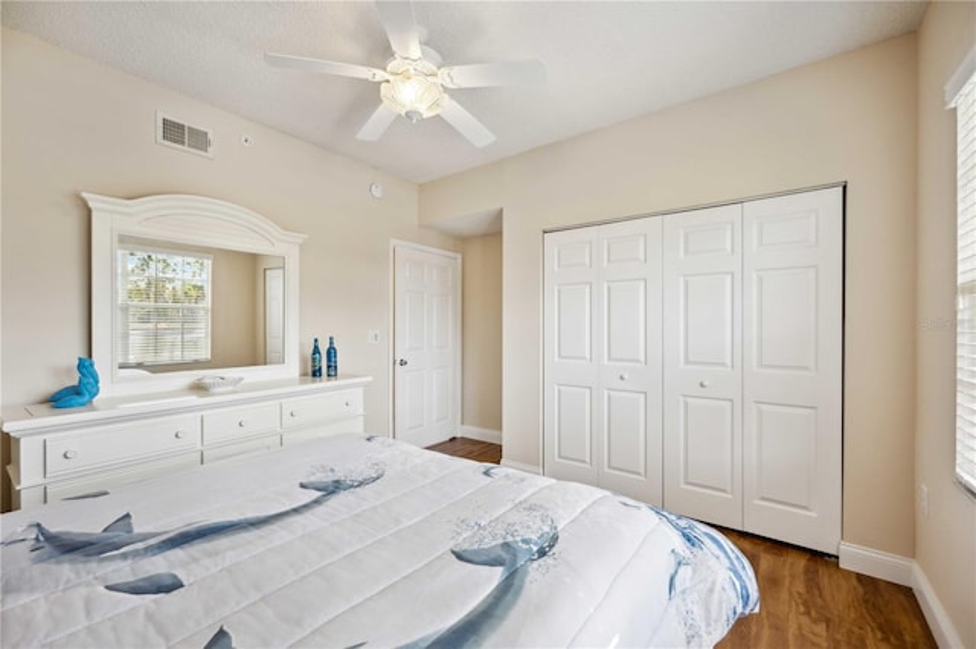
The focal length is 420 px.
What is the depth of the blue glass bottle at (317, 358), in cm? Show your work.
Opposite edges: (316, 337), (316, 378)
Physical span ≈ 30.5 cm
Span in the image = 378 - 337 = 41 px
Distance from the camera = focal length * physical span / span in the image = 420 * 30.5 / 41 = 312.4 cm
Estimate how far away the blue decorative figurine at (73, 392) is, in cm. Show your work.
Opposite edges: (91, 358), (54, 408)
Physical span ≈ 30.0 cm
Span in the image = sqrt((91 - 54)^2 + (408 - 358)^2) = 62 px
Distance from the camera = focal length * physical span / span in the image = 420 * 30.0 / 62 = 203.2 cm
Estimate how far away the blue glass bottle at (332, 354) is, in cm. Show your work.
Opposite edges: (331, 335), (331, 377)
Physical span ≈ 31.9 cm
Span in the image = 377 - 335 = 42 px
Distance from the camera = focal length * physical span / span in the image = 420 * 31.9 / 42 = 319.0 cm
